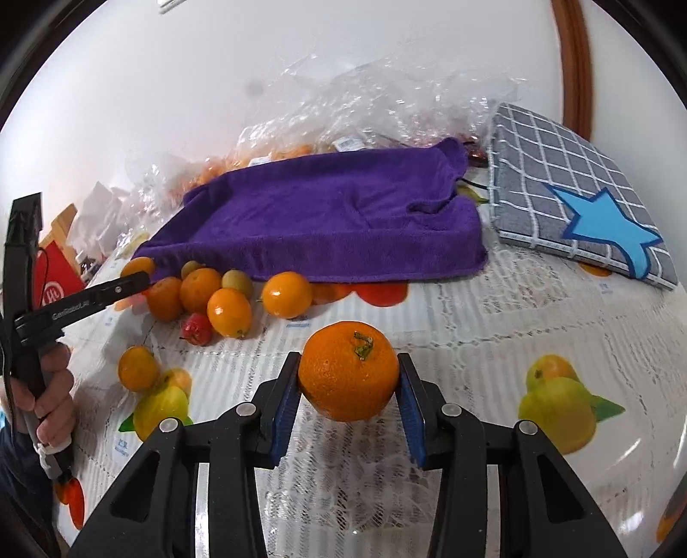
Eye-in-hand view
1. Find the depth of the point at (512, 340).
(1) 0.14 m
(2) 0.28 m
1
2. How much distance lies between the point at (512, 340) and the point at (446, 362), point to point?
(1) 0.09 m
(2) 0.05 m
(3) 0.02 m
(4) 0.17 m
2
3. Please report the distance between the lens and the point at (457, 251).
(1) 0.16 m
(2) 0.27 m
1
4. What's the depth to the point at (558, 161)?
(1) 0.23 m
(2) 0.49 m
1
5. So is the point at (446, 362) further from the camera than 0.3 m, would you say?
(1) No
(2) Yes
1
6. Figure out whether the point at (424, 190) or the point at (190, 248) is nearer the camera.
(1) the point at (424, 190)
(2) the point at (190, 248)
2
